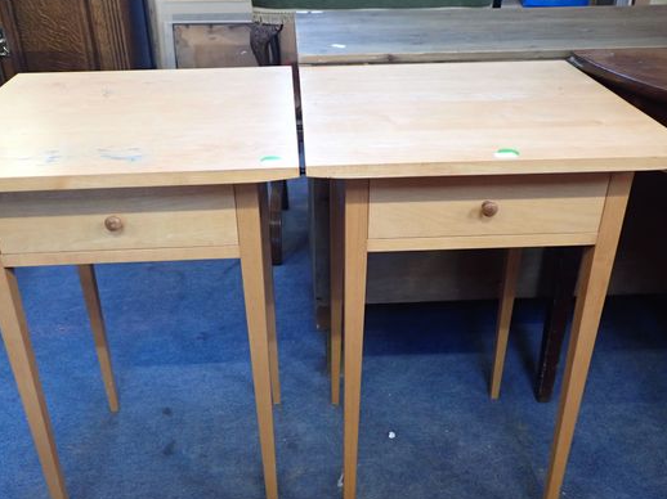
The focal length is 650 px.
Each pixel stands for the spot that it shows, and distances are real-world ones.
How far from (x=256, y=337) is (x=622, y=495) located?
772 millimetres

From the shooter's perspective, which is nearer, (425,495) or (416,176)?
(416,176)

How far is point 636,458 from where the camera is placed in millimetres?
1286

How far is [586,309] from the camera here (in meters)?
0.95

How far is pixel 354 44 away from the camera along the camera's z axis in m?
1.31

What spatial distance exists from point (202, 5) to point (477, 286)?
6.77 feet

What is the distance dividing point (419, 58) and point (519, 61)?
0.62ft

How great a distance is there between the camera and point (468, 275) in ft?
4.84

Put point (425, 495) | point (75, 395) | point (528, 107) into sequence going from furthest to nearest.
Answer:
point (75, 395) → point (425, 495) → point (528, 107)

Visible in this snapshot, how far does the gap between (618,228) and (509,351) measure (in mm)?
760

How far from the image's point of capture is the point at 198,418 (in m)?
1.38

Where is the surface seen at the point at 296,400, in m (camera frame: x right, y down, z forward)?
(-0.08, 0.33, 1.43)

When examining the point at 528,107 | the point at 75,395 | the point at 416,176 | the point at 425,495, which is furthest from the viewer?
the point at 75,395

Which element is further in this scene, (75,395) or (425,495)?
(75,395)

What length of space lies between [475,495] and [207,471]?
51 cm

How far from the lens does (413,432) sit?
1.35 meters

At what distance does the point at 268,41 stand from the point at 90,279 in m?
1.06

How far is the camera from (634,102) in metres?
1.09

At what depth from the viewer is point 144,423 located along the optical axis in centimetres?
137

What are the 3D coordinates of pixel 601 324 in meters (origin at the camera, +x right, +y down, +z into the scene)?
(0.69, 0.19, 1.68)

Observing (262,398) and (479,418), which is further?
(479,418)

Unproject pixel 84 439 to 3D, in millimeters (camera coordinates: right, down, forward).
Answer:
(-514, 392, 1327)

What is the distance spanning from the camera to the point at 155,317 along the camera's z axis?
171cm
